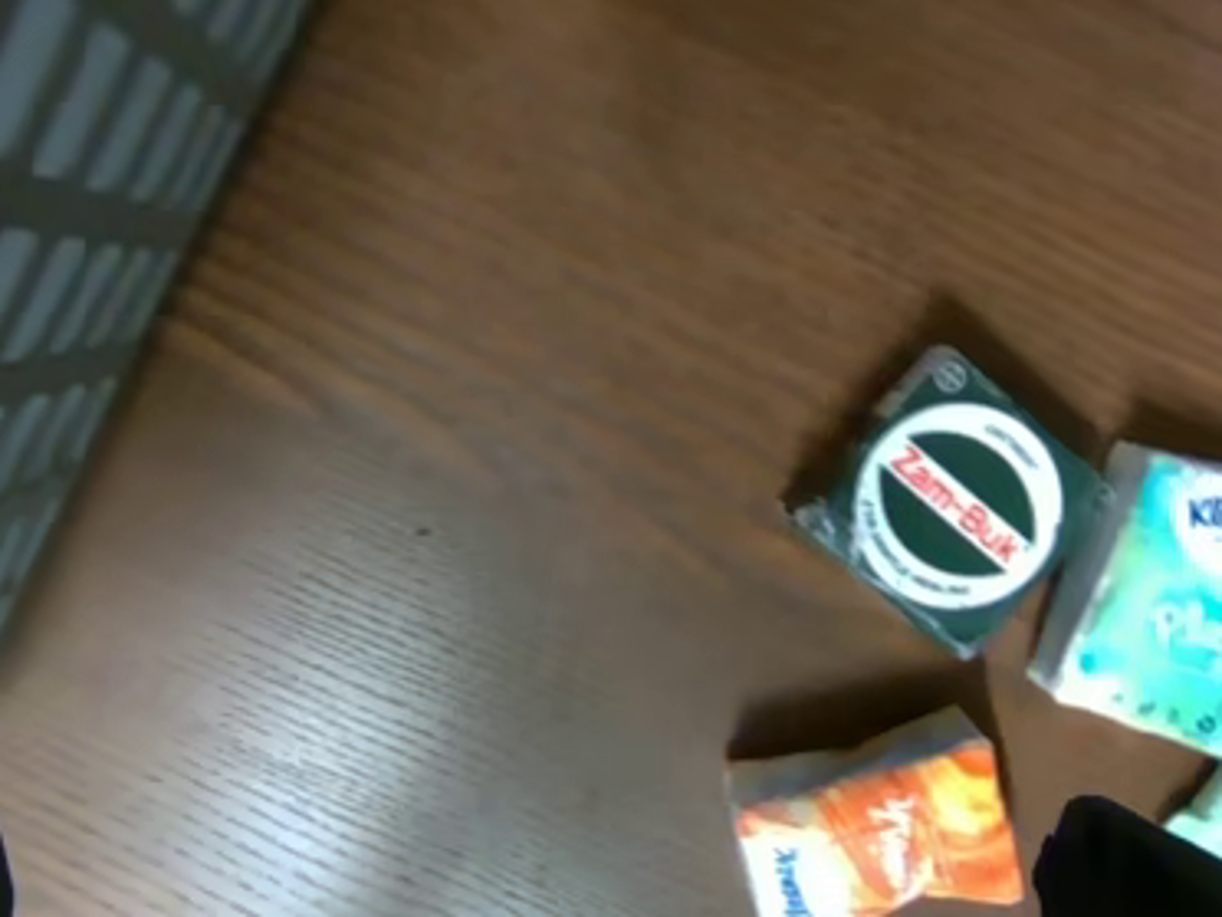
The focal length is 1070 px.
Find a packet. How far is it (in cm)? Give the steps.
Location: (875, 823)
Edges: (744, 866), (998, 801)
Size in pixels = √((998 - 744)² + (866 - 801)²) = 262 px
Physical size ≈ 7.2 cm
Distance = focal length × physical size / size in pixels = 1070 × 7.2 / 262 = 29.4 cm
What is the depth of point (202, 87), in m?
0.25
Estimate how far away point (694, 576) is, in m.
0.32
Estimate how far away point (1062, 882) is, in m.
0.09
